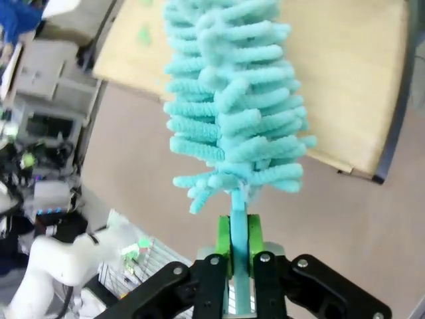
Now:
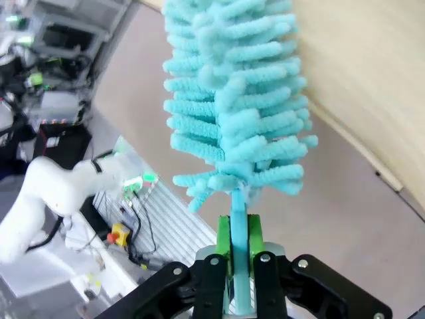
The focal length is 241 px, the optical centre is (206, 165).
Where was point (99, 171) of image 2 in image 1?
[96, 242]
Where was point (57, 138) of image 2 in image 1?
[54, 227]
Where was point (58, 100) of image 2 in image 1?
[49, 189]
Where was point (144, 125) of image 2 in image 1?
[129, 193]
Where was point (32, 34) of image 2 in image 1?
[15, 126]
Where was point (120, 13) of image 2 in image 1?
[93, 96]
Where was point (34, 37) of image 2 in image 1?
[18, 128]
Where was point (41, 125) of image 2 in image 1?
[37, 215]
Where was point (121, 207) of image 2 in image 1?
[125, 277]
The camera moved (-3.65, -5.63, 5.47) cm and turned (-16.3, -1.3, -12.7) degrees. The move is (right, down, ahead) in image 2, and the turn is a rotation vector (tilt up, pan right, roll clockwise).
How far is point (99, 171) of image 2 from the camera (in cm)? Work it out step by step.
Match in image 1: (96, 242)
Lens distortion: too large to triangulate
Depth ≈ 70.7 cm
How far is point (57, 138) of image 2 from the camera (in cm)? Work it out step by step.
Match in image 1: (54, 227)
Lens distortion: too large to triangulate
Depth ≈ 171.6 cm
